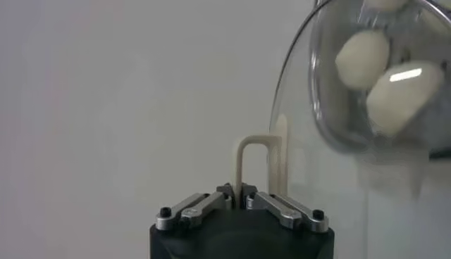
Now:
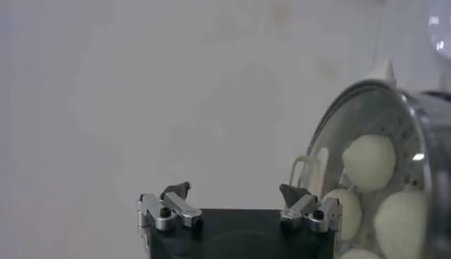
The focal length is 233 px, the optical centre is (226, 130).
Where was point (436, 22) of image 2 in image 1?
out of view
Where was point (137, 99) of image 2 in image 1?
[108, 46]
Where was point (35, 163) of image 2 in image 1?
[26, 146]
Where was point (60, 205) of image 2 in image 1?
[68, 179]
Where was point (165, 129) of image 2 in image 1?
[149, 69]
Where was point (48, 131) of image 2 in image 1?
[26, 109]
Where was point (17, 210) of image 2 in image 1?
[26, 197]
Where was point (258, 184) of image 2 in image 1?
[266, 96]
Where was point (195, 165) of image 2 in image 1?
[193, 97]
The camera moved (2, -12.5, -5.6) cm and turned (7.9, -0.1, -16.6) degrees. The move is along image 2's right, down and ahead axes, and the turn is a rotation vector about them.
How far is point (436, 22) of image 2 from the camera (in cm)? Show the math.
Same point in image 1: out of view, so can't triangulate
Depth by eye ≈ 54.0 cm
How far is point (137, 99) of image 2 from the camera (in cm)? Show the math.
Same point in image 1: (108, 46)
Lens distortion: small
With the camera's turn undone = (108, 46) rotated by (-7.9, 0.1, 16.6) degrees = (137, 52)
Parallax in y = 52 − 99 = -47 px
Pixels from centre = 52 − 130 = -78 px
Depth = (focal length × move down − pixels from centre × move ahead) ÷ parallax = (233 × (-12.5) − (-78) × (-5.6)) ÷ (-47) = (-2912.5 − 436.8) ÷ (-47) = -3349.3 ÷ (-47) = 71.3 cm
